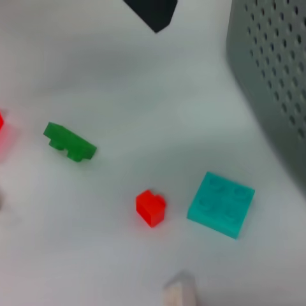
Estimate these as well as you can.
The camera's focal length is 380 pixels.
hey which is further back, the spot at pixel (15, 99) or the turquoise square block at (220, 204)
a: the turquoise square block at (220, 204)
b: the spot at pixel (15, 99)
b
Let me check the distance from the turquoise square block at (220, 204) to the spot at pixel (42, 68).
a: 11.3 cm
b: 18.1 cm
b
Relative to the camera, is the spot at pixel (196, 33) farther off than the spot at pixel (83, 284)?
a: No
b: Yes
b
